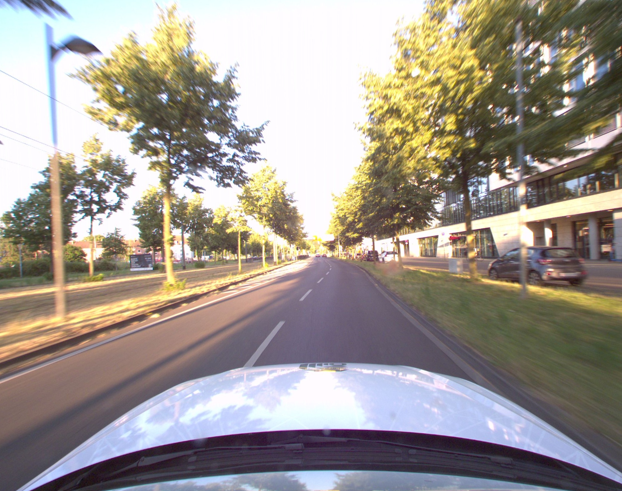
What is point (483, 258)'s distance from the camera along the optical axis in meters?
28.3

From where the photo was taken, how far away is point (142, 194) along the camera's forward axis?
31.0 meters

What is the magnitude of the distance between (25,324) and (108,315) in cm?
146

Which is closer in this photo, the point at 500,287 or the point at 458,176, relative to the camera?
the point at 500,287

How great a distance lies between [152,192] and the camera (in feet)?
100

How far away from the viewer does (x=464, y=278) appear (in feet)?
32.1

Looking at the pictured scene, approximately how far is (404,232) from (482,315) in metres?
61.2

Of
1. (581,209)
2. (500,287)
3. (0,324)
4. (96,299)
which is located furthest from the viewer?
(581,209)

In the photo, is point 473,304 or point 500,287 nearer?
point 473,304

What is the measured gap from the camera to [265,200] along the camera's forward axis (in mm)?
30180

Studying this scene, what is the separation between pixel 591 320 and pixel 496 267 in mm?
8784

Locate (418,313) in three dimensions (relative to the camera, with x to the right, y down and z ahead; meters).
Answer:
(2.37, 1.48, 6.28)

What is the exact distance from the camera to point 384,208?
73.8 feet

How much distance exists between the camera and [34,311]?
8242mm

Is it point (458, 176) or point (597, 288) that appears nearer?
point (597, 288)

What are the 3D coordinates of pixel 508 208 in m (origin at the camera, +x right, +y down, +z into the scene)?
(20.46, -3.71, 29.52)

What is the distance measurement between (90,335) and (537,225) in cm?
3301

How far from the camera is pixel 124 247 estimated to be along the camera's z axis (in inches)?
1714

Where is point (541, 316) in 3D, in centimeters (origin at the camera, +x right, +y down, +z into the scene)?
(365, 111, 447)

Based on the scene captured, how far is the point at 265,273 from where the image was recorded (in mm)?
22882

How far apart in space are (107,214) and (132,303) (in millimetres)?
20532

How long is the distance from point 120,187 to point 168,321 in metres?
21.1

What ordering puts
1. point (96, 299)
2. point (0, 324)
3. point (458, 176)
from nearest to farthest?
1. point (0, 324)
2. point (96, 299)
3. point (458, 176)
